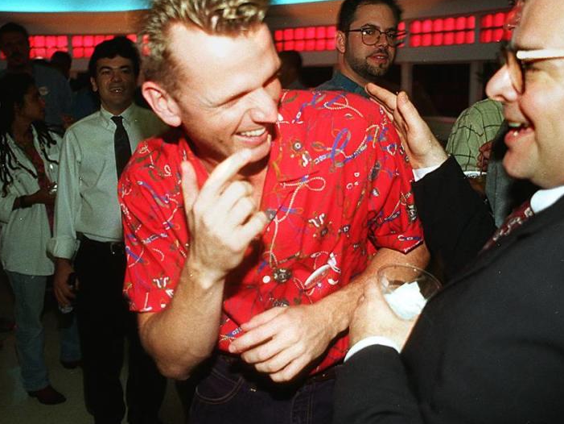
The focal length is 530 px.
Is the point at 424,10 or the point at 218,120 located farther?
the point at 424,10

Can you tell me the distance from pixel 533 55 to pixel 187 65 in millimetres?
696

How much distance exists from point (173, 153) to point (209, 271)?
417 mm

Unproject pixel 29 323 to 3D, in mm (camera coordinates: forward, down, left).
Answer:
(2670, 548, 1246)

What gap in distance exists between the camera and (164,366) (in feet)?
3.99

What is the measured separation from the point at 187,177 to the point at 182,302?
26 centimetres

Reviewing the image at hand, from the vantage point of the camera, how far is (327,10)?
836 cm

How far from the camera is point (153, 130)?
2.39 metres

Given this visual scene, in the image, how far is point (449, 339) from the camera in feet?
2.54

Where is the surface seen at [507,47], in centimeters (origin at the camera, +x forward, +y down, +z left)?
(95, -30, -42)

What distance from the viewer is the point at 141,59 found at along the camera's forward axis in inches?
49.9

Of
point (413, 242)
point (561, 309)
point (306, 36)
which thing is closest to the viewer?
point (561, 309)

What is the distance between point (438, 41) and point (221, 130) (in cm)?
712

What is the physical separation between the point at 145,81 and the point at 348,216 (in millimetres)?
596

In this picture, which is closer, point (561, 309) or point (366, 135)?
point (561, 309)

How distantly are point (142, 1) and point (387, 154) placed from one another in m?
0.70

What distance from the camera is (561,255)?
27.6 inches

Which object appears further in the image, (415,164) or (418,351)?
(415,164)

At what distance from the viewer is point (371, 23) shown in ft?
8.61

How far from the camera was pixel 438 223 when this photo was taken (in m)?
1.31

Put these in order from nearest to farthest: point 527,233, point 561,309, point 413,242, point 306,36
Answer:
point 561,309 < point 527,233 < point 413,242 < point 306,36

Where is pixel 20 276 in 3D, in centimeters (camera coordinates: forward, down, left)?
(263, 31, 127)

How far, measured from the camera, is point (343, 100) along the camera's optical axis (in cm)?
137
